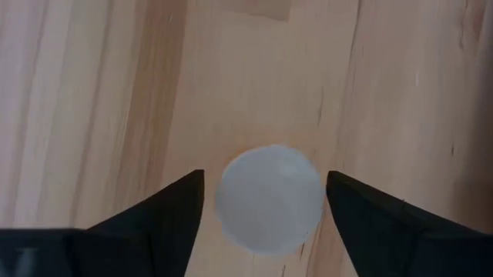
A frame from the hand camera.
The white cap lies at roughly 4 in from the camera.
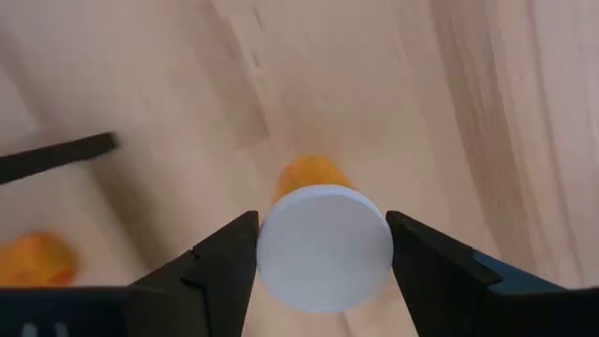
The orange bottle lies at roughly 4 in from the camera.
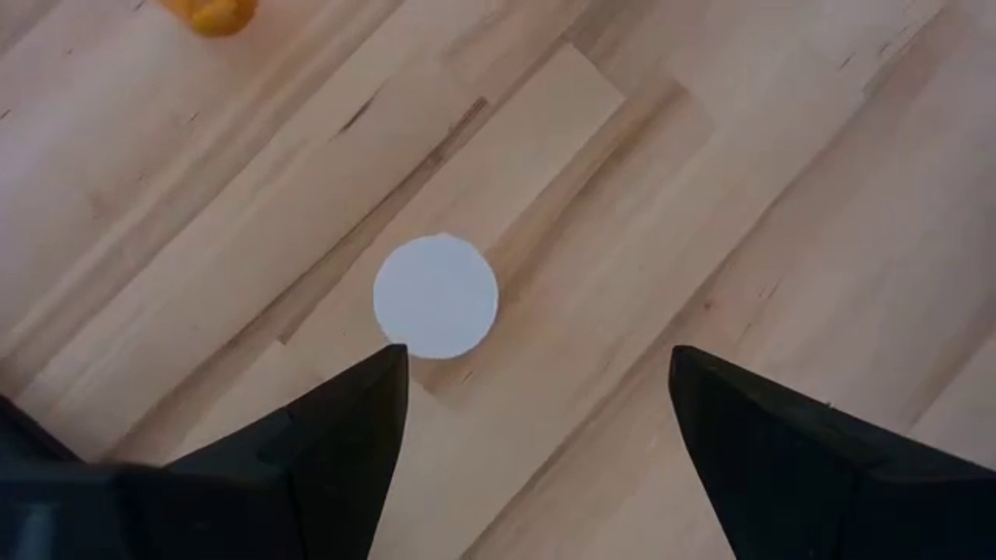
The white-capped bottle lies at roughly 7 in from the camera.
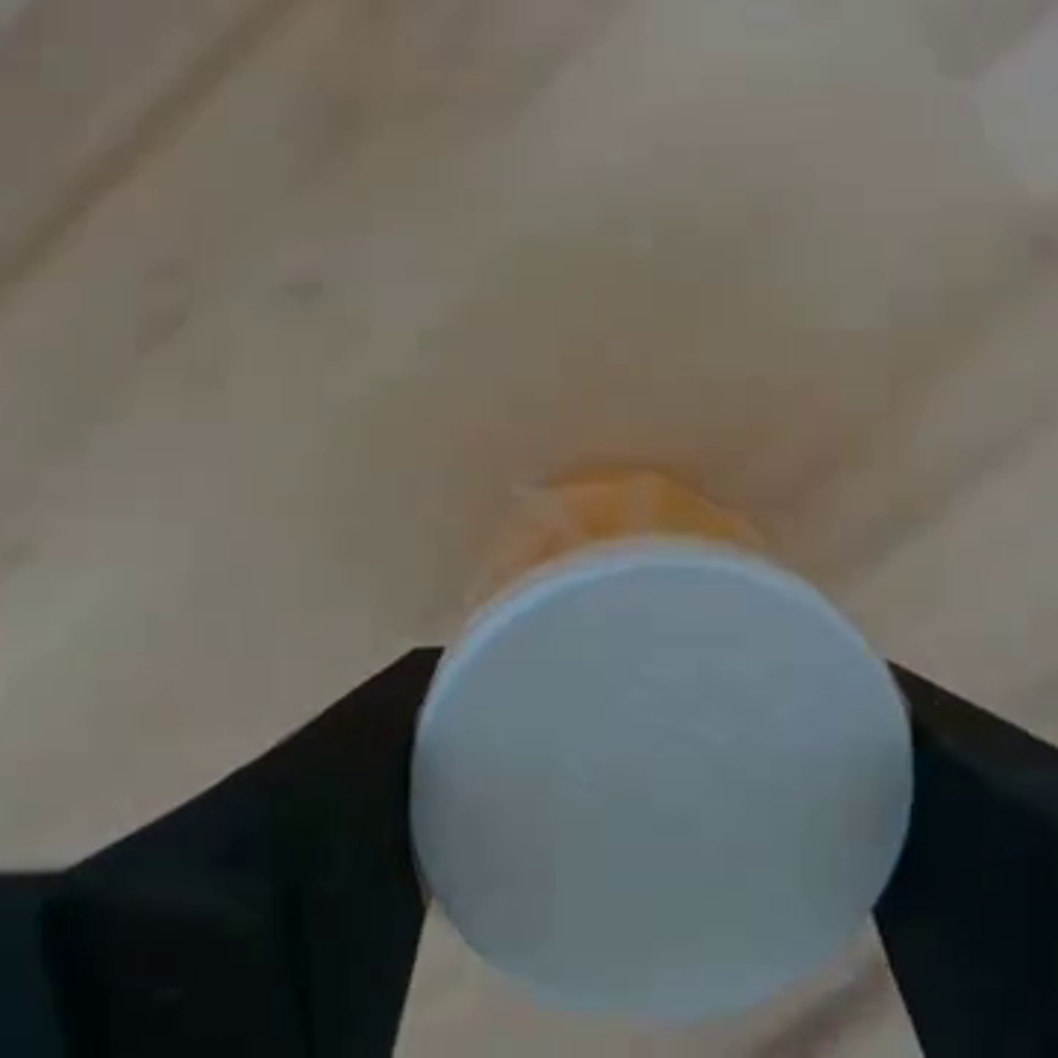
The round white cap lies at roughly 3 in from the camera.
